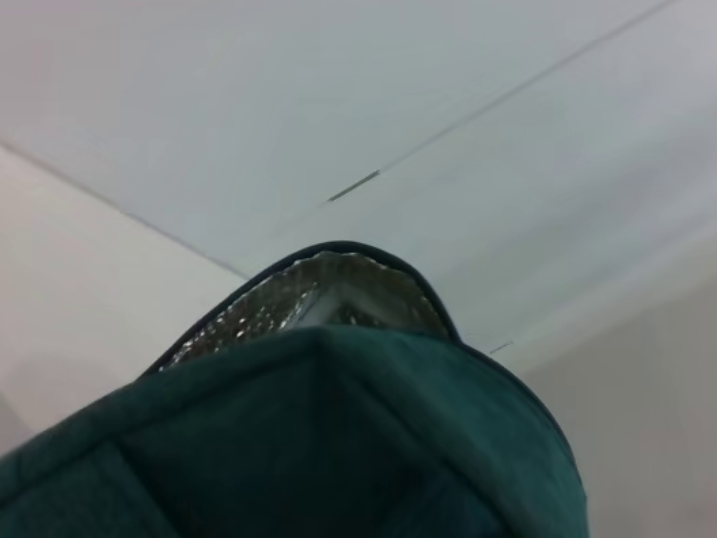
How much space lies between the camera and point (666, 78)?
2.211 ft

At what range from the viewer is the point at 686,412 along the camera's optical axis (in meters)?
1.506

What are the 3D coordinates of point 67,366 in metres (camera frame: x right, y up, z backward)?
(-0.137, -0.046, -0.395)

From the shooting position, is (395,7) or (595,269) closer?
(395,7)

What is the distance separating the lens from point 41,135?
44.0 cm

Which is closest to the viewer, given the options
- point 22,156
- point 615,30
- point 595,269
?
point 22,156

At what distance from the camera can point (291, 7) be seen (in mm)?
427

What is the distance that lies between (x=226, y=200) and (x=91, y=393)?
20.1cm

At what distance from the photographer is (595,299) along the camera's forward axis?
126.2cm

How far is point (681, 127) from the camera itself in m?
0.781

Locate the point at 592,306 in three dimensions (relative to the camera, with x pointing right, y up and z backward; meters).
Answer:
(0.368, -0.059, -1.296)

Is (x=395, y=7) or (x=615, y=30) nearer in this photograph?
(x=395, y=7)

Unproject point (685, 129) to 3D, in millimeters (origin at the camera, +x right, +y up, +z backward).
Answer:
(311, 133, -791)

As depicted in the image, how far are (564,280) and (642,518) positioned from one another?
0.629 meters

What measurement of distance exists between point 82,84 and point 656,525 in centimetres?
136.5

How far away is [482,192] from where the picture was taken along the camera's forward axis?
0.721m

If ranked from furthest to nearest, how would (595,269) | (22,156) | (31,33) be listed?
(595,269), (22,156), (31,33)

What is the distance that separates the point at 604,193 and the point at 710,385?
816 millimetres

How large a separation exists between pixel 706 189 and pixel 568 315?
1.117 ft

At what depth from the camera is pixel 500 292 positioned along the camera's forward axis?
1015mm

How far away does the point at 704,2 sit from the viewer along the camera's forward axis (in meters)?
0.593
